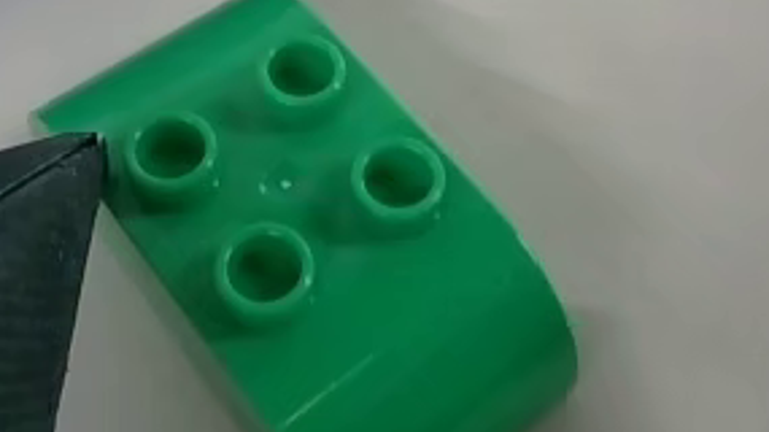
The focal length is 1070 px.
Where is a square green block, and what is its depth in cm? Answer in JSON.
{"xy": [379, 325], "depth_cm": 10.7}
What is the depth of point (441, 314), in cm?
10.8
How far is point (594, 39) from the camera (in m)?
0.149
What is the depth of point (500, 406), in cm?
11.0
